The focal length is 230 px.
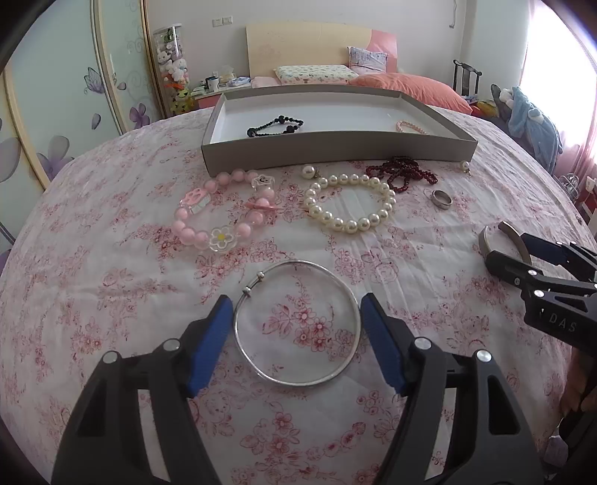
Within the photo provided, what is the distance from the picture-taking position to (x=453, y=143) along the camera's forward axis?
20.7cm

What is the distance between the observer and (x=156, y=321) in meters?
0.115

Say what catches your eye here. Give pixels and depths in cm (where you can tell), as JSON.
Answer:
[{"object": "white pearl bracelet", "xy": [351, 203]}, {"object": "steel ring", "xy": [441, 199]}, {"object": "black bead bracelet", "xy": [274, 126]}, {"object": "thin silver bangle", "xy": [258, 364]}, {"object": "small pink bracelet", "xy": [411, 126]}, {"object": "grey tray", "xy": [336, 155], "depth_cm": 20.6}]

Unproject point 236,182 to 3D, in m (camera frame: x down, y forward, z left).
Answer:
(-0.055, 0.196, 0.055)

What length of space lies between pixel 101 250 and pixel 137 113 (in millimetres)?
1760

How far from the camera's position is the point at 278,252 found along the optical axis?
148 millimetres

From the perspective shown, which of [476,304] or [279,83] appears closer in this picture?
[476,304]

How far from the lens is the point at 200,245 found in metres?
0.145

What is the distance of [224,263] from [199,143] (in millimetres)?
197

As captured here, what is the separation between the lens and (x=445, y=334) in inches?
4.27

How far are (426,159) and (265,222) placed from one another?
20.3 centimetres

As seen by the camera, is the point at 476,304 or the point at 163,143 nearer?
the point at 476,304

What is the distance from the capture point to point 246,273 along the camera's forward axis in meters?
0.137

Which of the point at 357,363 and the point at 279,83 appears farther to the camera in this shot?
the point at 279,83

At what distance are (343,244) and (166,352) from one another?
0.122 meters

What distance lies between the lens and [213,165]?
0.190m

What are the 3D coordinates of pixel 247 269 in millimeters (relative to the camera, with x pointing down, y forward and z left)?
(16, 139, 31)

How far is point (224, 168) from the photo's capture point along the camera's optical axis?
0.642ft
